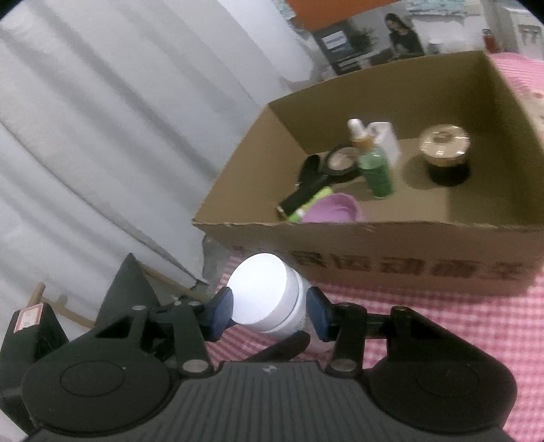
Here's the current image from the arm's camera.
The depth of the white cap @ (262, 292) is 132 millimeters.
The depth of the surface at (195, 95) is 1046 millimeters.
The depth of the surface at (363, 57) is 832 millimeters.
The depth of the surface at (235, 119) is 1205 millimeters.
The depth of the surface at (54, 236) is 714 millimeters.
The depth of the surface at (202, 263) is 1213 millimeters.
